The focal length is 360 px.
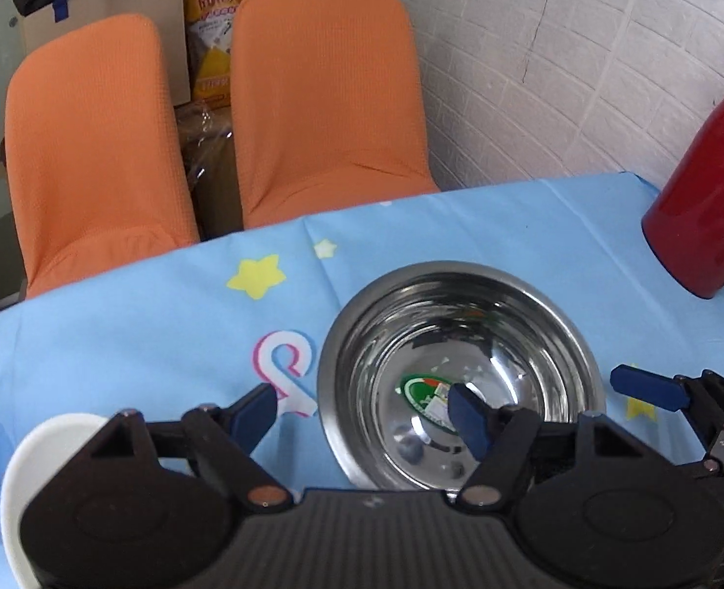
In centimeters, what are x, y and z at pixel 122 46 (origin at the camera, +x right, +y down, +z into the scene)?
(-37.6, -38.4, 37.1)

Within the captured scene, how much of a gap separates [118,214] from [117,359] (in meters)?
0.478

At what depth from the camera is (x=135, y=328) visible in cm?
19.9

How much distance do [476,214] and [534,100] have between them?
1.413 ft

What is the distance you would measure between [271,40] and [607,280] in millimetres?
599

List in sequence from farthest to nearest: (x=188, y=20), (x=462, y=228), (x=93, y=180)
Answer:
(x=188, y=20)
(x=93, y=180)
(x=462, y=228)

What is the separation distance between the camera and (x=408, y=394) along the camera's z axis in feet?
0.626

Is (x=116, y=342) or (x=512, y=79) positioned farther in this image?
(x=512, y=79)

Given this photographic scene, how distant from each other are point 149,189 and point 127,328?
1.392 ft

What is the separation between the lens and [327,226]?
0.871 ft

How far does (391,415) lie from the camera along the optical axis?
18.2 cm

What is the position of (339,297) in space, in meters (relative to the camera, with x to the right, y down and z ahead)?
(-0.014, 0.002, 0.228)

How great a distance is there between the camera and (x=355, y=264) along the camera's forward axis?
9.66 inches

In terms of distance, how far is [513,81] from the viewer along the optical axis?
0.564 meters

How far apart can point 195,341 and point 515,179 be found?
0.659 m

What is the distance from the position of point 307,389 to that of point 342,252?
0.332 ft

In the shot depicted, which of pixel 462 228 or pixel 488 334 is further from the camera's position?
pixel 462 228

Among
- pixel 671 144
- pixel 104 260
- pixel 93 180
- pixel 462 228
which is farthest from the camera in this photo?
pixel 104 260

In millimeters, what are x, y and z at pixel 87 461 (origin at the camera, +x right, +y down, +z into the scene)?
(-62, 37, 58)

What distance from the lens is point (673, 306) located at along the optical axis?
0.256 m

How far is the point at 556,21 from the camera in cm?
41.4

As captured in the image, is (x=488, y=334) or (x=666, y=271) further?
(x=666, y=271)

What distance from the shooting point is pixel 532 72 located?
1.686ft
